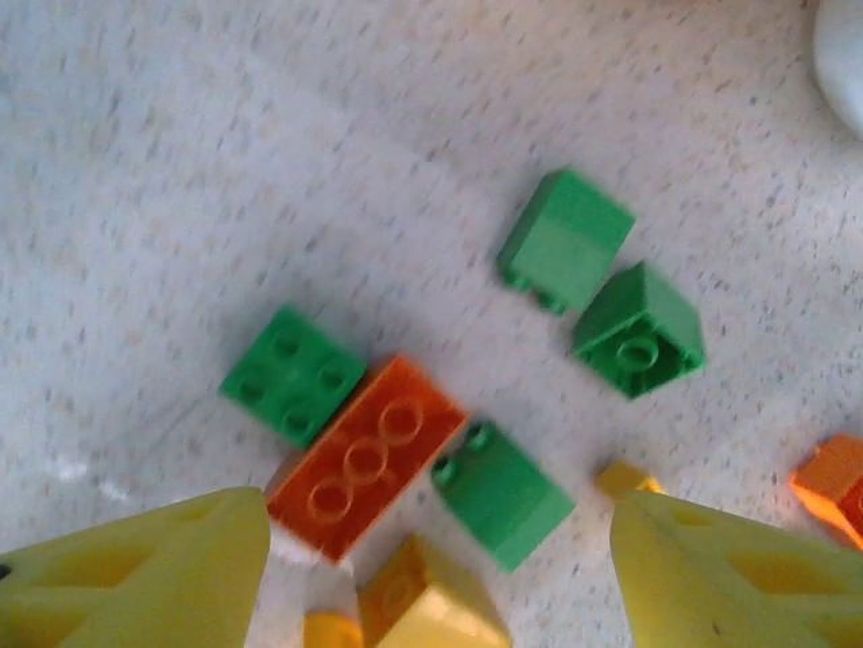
If this photo were flipped top-to-bottom, would the green brick seen at (503, 494) appear to the left or right of the orange-red brick seen at (367, 456)? right
After a horizontal flip of the picture, would the orange-red brick seen at (367, 456) sit further to the right or left than the green brick seen at (503, 494)? right
